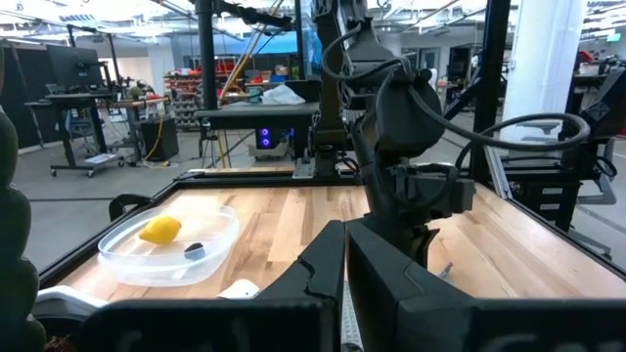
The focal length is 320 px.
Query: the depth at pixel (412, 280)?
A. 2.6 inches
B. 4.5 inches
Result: A
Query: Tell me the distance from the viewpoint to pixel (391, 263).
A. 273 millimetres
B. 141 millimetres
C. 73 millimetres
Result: C
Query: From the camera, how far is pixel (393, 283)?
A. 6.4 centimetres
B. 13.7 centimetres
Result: A
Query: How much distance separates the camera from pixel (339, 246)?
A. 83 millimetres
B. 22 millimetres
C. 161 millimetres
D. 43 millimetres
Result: A
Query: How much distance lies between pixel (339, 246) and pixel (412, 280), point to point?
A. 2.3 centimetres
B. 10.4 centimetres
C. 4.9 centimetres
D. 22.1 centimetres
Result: A
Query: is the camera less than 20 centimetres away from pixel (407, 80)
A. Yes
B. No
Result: B
